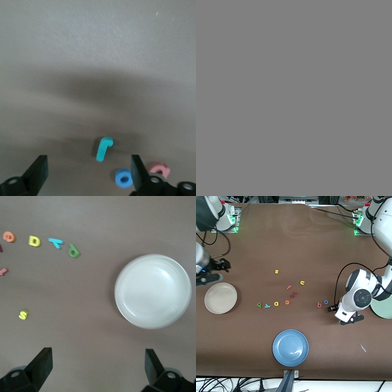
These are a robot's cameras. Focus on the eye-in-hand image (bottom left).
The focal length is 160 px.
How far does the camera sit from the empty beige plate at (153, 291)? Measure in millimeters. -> 422 millimeters
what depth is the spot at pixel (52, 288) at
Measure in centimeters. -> 45.6 centimeters
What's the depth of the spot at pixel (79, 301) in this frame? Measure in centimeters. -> 45.8 centimeters
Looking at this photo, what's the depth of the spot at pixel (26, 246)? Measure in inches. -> 17.0 inches
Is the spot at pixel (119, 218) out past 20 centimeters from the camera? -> yes
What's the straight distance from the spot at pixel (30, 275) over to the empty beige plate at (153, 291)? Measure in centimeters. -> 34.2 centimeters
